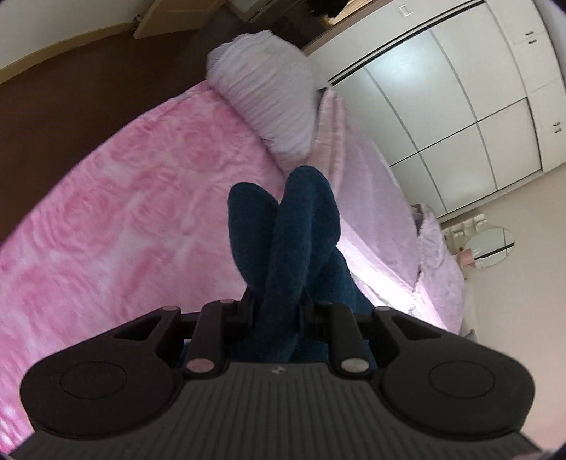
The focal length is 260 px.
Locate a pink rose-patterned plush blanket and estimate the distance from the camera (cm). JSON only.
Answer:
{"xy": [123, 198], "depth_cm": 32.1}

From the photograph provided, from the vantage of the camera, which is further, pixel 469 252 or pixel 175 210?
pixel 469 252

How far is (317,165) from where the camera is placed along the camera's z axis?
1.942 feet

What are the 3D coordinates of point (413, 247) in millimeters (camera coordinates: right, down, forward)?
(465, 69, 842)

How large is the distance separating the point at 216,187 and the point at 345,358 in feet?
1.450

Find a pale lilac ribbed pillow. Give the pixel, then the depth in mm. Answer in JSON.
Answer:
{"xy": [265, 96], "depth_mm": 533}

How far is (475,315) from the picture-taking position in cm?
146.1

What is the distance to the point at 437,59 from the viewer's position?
1.414 metres

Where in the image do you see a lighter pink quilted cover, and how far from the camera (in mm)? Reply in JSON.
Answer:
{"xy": [372, 198], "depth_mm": 664}

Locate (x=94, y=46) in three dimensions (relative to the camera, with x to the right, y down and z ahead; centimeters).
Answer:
(-93.4, -91.4, 84.8)

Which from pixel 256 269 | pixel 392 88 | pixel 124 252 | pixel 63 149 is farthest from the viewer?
pixel 392 88

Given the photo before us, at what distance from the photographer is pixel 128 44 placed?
1019 mm

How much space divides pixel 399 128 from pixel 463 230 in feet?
3.808

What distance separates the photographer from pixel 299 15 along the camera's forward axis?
121.61 inches

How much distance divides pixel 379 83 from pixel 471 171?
1.196 metres

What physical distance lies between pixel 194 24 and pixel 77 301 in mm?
2067

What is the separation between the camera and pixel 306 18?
3.121 m

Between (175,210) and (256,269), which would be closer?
(256,269)

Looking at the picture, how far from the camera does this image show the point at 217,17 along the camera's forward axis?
1873 mm

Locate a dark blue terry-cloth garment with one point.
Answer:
[294, 227]

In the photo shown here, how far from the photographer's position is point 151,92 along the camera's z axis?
1075 millimetres
